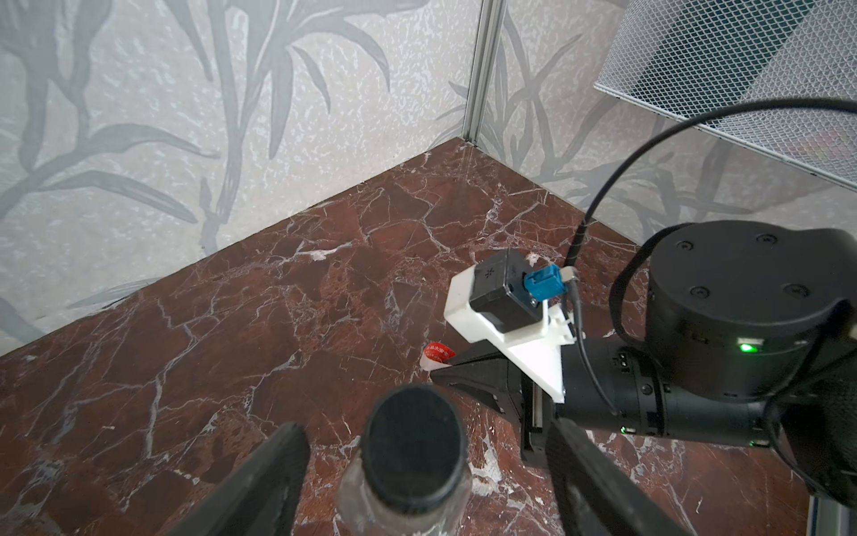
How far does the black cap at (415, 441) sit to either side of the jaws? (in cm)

left 0.3 cm

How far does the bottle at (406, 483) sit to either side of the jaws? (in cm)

left 0.5 cm

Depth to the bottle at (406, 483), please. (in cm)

approx. 7.2 cm

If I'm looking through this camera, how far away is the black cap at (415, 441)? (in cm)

approx. 7.7 cm

